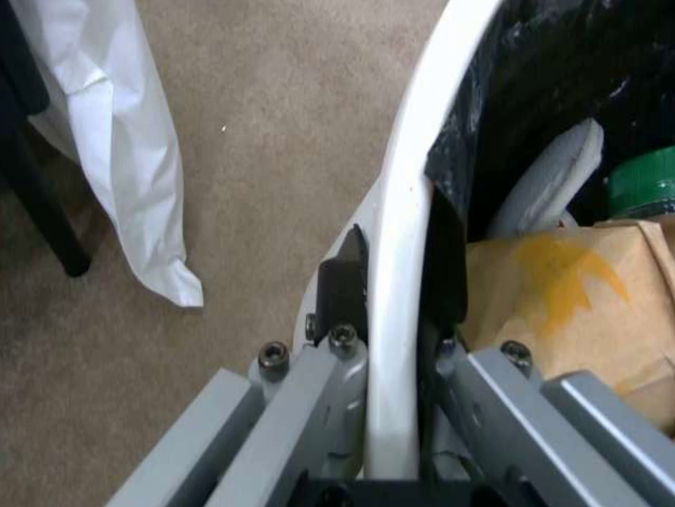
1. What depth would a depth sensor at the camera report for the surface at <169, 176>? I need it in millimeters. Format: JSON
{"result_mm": 369}
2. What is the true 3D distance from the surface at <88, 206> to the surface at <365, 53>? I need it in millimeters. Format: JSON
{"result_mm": 512}
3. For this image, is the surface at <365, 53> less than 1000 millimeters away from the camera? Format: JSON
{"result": true}
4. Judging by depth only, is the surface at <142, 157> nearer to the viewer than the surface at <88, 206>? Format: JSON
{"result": true}
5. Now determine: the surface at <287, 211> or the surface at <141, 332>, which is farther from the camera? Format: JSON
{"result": "surface at <287, 211>"}
